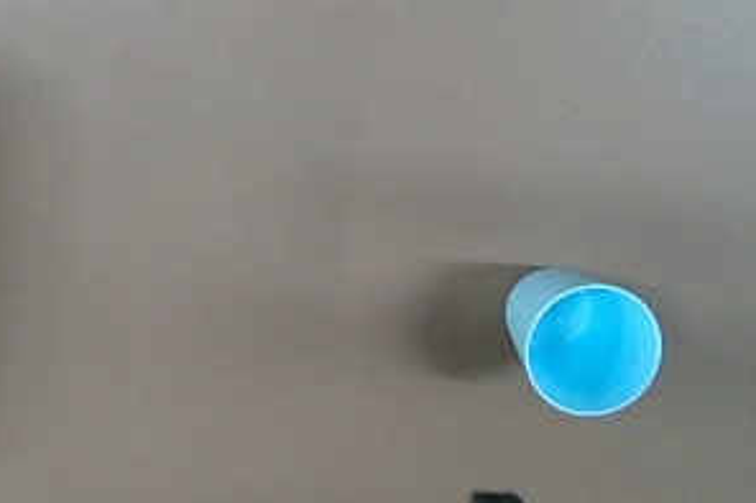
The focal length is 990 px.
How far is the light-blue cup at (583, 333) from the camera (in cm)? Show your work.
Real size: about 8.0 cm
Edge pixels: (583, 274), (583, 414)
Apparent size = 414 - 274 = 140 px
Distance from the camera = focal length * real size / apparent size = 990 * 8.0 / 140 = 56.6 cm
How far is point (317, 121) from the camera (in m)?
0.621
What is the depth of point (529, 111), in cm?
61.8
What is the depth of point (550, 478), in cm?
65.4
